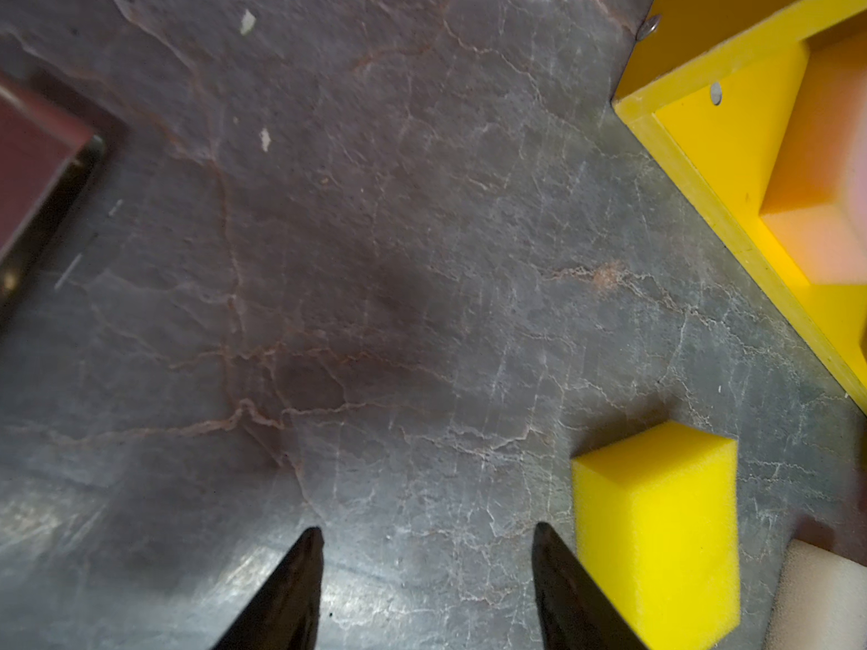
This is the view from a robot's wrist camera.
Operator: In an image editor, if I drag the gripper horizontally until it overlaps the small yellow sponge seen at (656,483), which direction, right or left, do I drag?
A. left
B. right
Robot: B. right
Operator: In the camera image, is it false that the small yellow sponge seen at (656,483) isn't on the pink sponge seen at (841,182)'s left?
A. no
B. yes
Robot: B. yes
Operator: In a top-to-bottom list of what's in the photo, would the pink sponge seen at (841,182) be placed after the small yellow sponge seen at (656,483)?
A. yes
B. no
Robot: B. no
